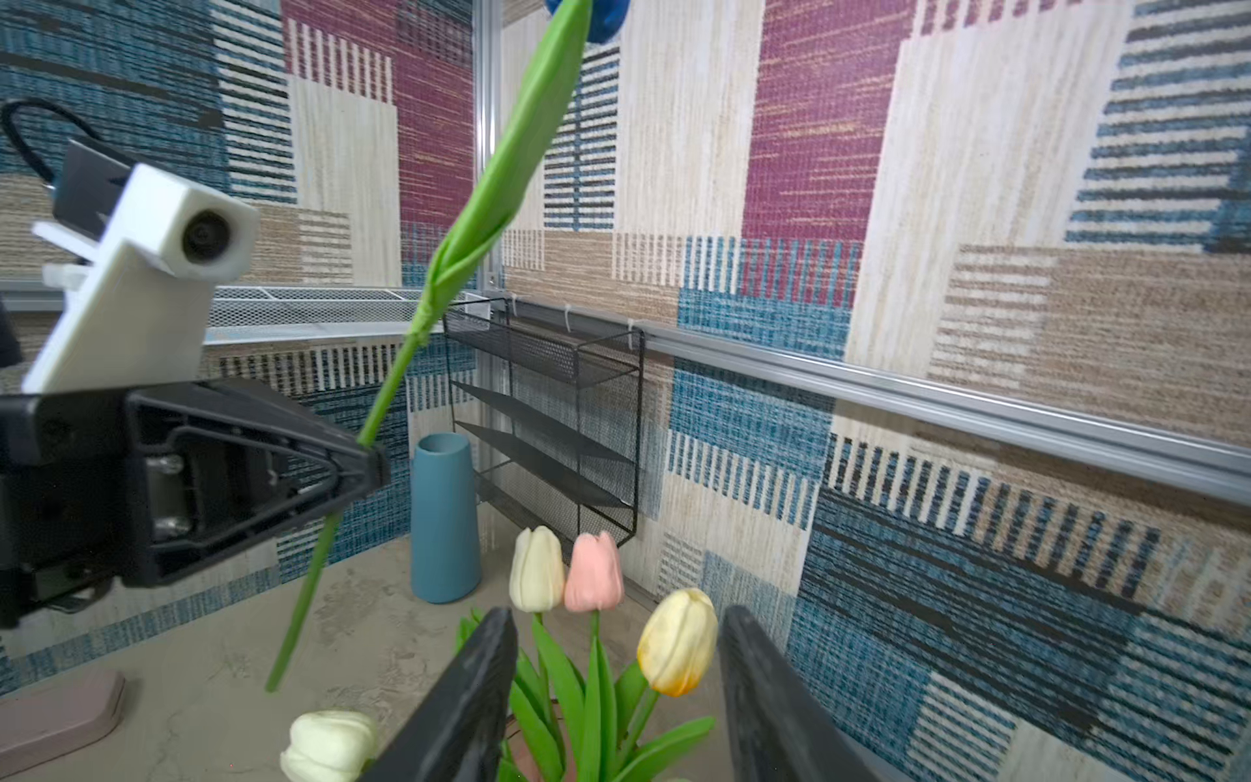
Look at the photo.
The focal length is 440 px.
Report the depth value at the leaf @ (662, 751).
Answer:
9 inches.
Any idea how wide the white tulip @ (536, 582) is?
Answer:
1 inch.
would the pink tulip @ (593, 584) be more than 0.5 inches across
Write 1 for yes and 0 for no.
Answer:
1
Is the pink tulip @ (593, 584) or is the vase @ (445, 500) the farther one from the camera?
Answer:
The vase.
